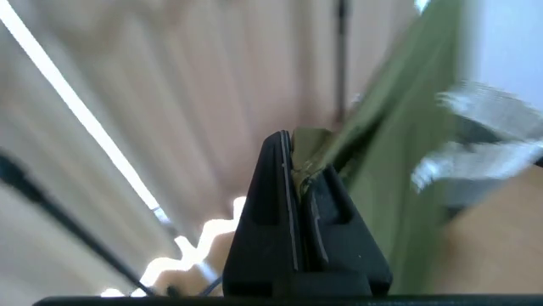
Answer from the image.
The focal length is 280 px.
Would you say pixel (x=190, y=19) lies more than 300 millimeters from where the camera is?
Yes
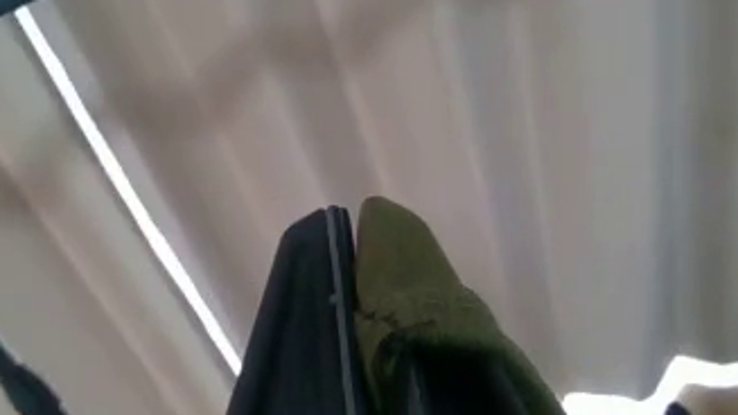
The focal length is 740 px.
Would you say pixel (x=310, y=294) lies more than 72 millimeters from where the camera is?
Yes
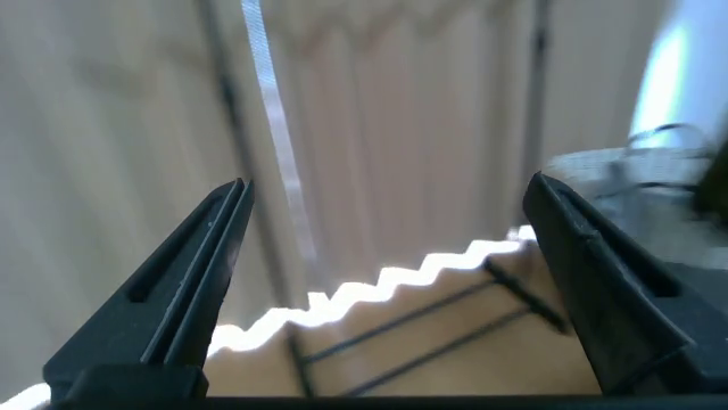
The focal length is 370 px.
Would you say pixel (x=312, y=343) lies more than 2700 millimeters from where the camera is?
No
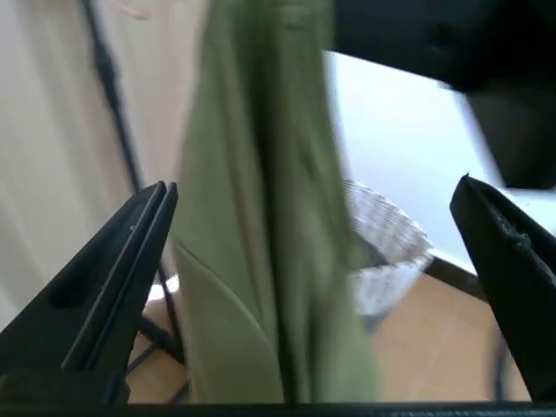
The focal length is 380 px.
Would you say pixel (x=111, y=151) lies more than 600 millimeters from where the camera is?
Yes
